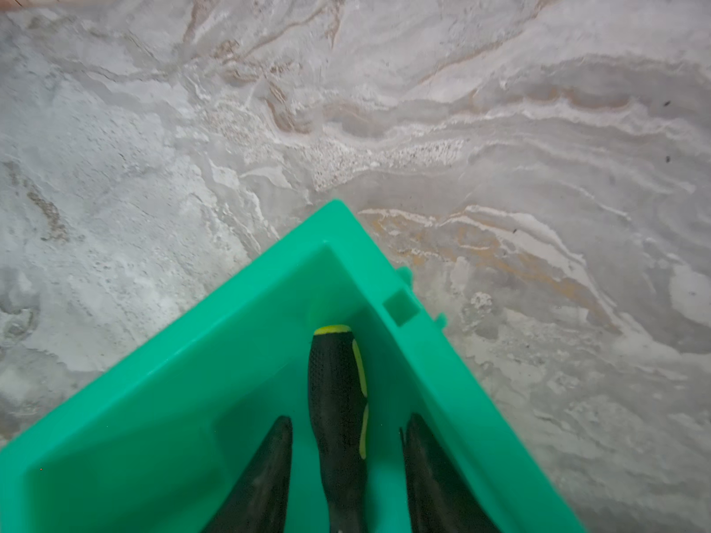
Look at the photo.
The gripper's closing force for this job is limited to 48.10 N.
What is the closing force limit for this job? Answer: 48.10 N
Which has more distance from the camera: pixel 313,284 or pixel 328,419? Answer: pixel 328,419
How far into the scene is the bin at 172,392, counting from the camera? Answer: 96 mm
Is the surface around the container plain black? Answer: No, it is grey with a marble-like pattern of white and brown veins.
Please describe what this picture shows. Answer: A gripper's two dark fingers reach over a green plastic bin holding a black and yellow handled object, on a grey marble-patterned surface.
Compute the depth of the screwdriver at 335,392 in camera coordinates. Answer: 115 mm
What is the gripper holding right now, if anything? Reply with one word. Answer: Nothing
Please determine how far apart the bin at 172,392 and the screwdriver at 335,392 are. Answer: 55 mm
